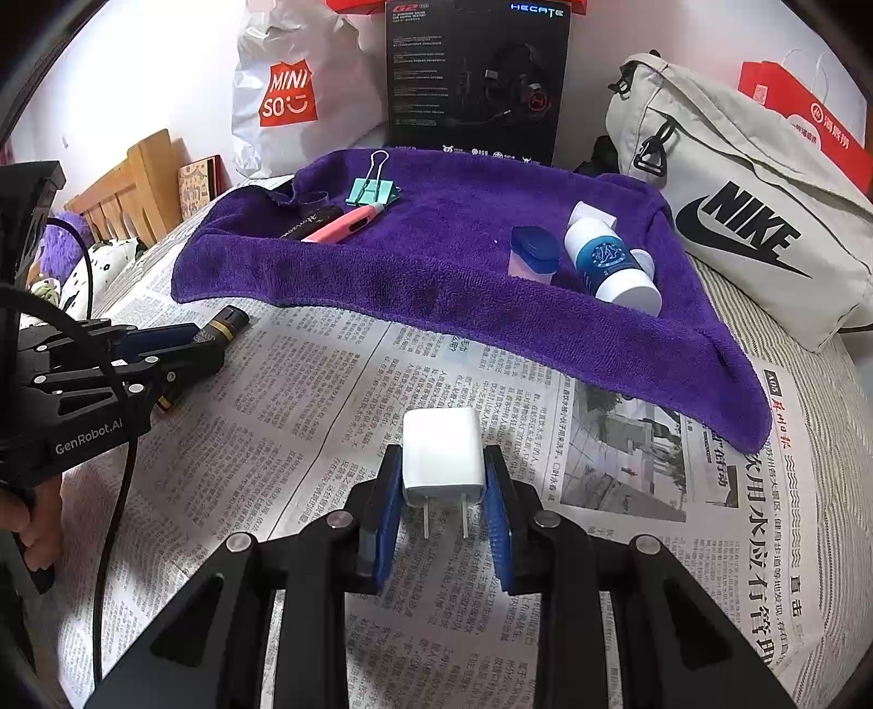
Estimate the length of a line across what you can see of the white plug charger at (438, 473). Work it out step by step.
Physical size ≈ 2.6 cm
Endpoints: (403, 475), (484, 471)
Size in pixels = √((484 - 403)² + (475 - 471)²) = 81 px
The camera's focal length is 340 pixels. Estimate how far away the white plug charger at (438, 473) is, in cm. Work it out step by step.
Distance = focal length × physical size / size in pixels = 340 × 2.6 / 81 = 10.9 cm
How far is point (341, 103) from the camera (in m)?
0.287
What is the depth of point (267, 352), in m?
0.164
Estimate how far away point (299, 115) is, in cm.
27.9
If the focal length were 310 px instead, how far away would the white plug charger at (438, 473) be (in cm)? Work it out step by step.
Distance = focal length × physical size / size in pixels = 310 × 2.6 / 81 = 10.0 cm
